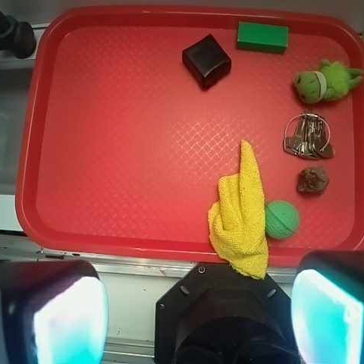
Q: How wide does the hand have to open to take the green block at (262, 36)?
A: about 1.4 inches
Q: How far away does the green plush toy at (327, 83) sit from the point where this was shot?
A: about 11.9 inches
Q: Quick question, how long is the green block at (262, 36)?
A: about 2.7 inches
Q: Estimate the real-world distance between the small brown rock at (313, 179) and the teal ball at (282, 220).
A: about 2.6 inches
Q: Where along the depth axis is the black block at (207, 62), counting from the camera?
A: about 12.2 inches
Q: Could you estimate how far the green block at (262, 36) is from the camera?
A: about 12.6 inches
